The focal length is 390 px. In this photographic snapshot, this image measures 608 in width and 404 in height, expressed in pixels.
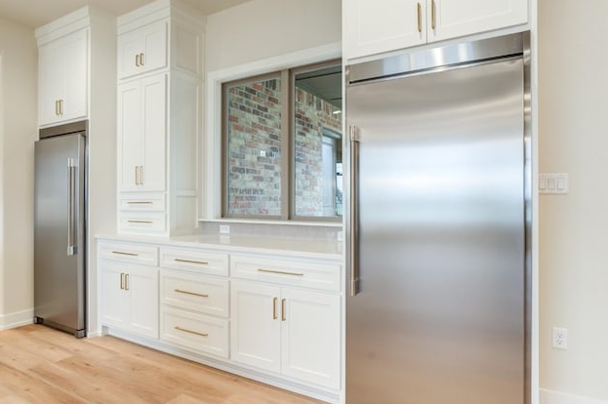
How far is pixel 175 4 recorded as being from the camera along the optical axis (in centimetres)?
320

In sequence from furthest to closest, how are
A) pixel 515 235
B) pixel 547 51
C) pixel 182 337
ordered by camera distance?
pixel 182 337, pixel 547 51, pixel 515 235

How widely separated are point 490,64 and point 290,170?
1.77 metres

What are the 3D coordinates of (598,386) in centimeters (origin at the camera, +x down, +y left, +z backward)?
(95, -152, -203)

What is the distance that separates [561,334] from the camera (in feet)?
6.91

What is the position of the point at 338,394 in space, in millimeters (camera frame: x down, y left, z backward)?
(1091, -193, -2225)

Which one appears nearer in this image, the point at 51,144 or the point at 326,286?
the point at 326,286

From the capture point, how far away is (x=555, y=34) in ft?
6.92

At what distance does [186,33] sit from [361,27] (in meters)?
1.92

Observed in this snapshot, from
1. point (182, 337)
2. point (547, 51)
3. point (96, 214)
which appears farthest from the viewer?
point (96, 214)

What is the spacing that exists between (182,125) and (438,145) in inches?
90.1

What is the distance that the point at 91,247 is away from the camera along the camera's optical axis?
3.36 metres

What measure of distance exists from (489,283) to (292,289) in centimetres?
109

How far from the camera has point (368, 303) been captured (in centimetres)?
199

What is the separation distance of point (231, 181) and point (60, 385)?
194cm

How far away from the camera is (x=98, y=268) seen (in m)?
3.40

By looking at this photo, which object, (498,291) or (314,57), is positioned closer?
(498,291)

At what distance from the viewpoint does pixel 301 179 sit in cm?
321

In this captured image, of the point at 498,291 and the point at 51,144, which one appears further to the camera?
the point at 51,144

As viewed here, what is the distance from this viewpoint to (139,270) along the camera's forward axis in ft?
10.2

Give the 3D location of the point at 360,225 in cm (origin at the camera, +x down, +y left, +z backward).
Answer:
(12, -29, -200)

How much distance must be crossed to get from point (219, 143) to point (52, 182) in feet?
5.01

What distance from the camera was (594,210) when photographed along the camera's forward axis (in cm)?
203
